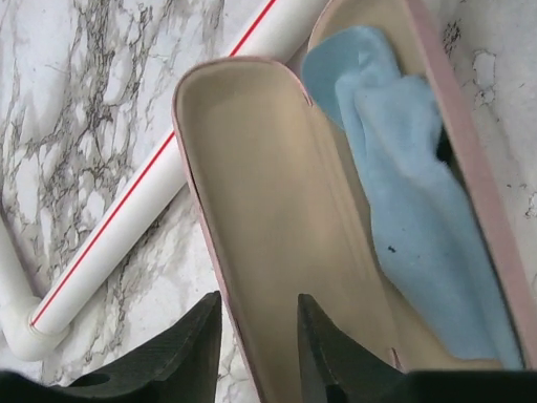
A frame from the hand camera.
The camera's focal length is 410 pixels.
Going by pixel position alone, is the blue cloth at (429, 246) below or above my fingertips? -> Above.
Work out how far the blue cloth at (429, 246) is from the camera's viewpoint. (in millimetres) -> 132 millimeters.
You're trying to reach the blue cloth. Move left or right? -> Right.
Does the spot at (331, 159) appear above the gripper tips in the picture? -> Yes.
